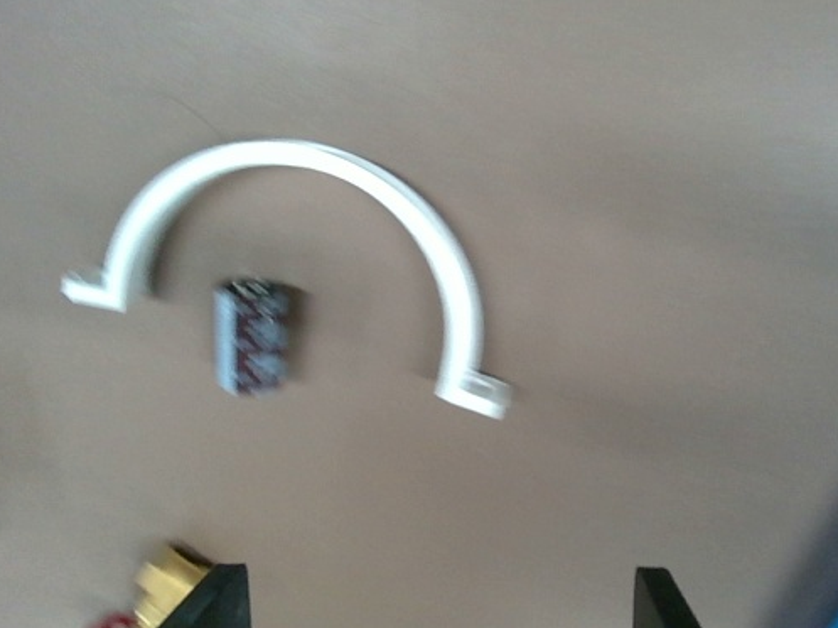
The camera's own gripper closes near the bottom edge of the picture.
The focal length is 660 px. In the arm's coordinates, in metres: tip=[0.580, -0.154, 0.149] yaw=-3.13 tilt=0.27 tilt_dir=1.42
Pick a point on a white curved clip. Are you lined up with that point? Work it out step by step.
White curved clip: pixel (108, 287)
Where the gripper would land: (471, 388)
Gap right in the picture ≈ -0.155 m
Gap up in the picture ≈ 0.048 m
Picture right, in the arm's axes = (cos(yaw), sin(yaw)) = (cos(-3.13), sin(-3.13)) = (-1.000, -0.012)
Picture up, in the arm's axes = (-sin(yaw), cos(yaw)) = (0.012, -1.000)
Move = gap right × picture right + gap up × picture up = -0.155 × (-1.000, -0.012) + 0.048 × (0.012, -1.000) = (0.156, -0.046) m
Goal = tip + move = (0.580, -0.154) + (0.156, -0.046) = (0.736, -0.200) m
Distance to move = √(0.156² + (-0.046)²) = 0.163 m
Lined up (within 0.02 m)? 0.163 ≥ 0.02, so no
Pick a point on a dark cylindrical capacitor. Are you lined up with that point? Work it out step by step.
Dark cylindrical capacitor: pixel (250, 304)
Where the gripper would land: (471, 388)
Gap right in the picture ≈ -0.098 m
Gap up in the picture ≈ 0.038 m
Picture right, in the arm's axes = (cos(yaw), sin(yaw)) = (cos(-3.13), sin(-3.13)) = (-1.000, -0.012)
Picture up, in the arm's axes = (-sin(yaw), cos(yaw)) = (0.012, -1.000)
Move = gap right × picture right + gap up × picture up = -0.098 × (-1.000, -0.012) + 0.038 × (0.012, -1.000) = (0.098, -0.037) m
Goal = tip + move = (0.580, -0.154) + (0.098, -0.037) = (0.678, -0.191) m
Distance to move = √(0.098² + (-0.037)²) = 0.105 m
Lined up (within 0.02 m)? 0.105 ≥ 0.02, so no
